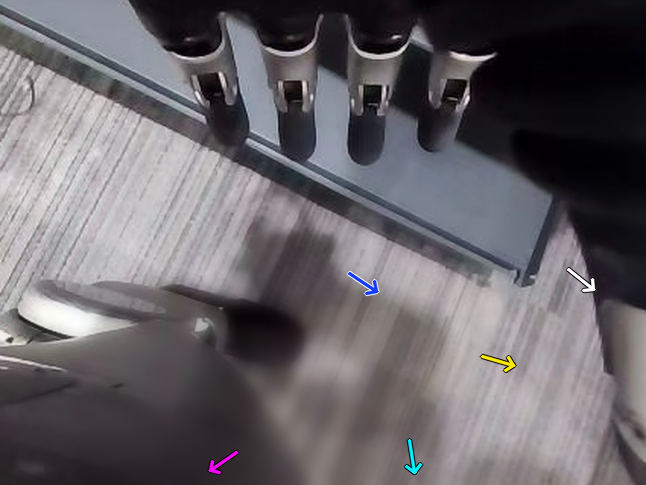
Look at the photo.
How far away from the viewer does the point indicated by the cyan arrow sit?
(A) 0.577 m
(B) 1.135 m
(A)
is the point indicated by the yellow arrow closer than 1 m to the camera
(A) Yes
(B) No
(A)
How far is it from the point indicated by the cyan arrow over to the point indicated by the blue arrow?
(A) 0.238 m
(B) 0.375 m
(A)
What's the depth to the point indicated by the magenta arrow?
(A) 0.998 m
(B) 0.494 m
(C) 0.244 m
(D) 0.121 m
(D)
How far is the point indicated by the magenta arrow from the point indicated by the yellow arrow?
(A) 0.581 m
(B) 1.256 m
(A)
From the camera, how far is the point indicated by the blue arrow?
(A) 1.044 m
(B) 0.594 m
(B)
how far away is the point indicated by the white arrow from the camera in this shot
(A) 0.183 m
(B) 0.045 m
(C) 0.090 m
(C)
